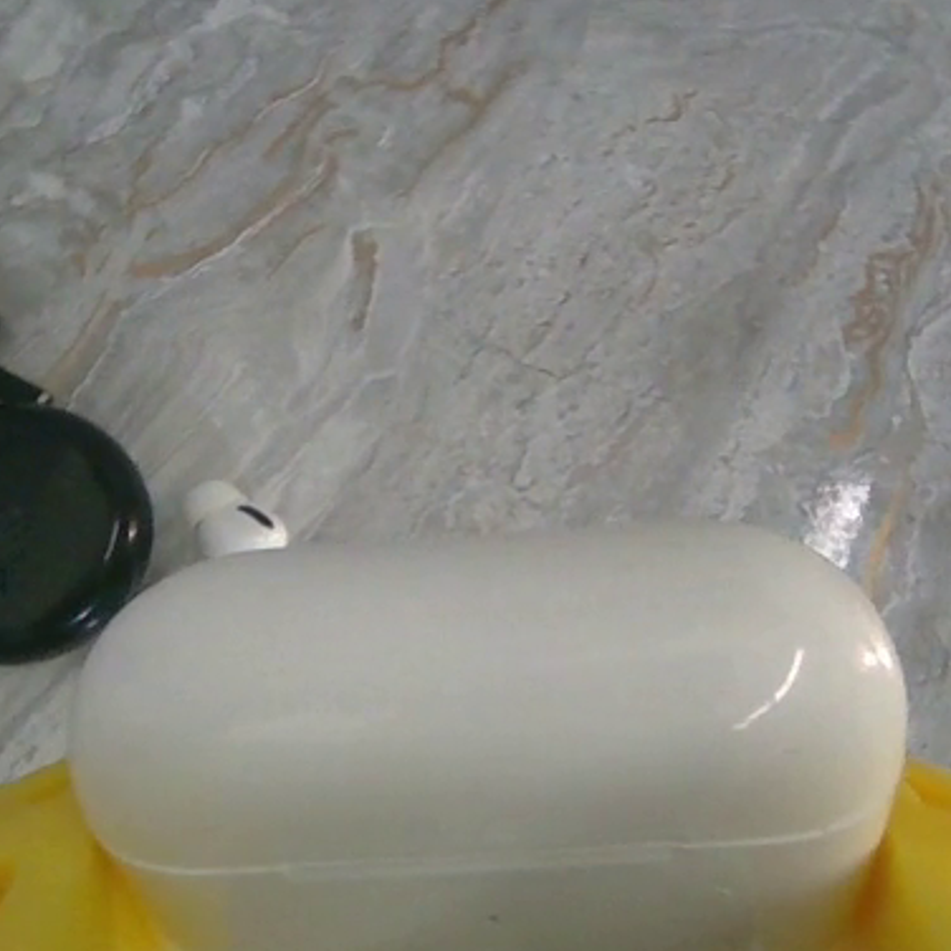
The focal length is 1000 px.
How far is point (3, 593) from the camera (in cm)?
17.6
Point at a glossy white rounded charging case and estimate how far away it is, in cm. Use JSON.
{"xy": [542, 767], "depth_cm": 6.3}
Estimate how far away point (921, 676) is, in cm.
21.7
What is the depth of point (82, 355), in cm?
20.9
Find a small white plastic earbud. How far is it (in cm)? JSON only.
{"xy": [231, 527], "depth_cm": 19.7}
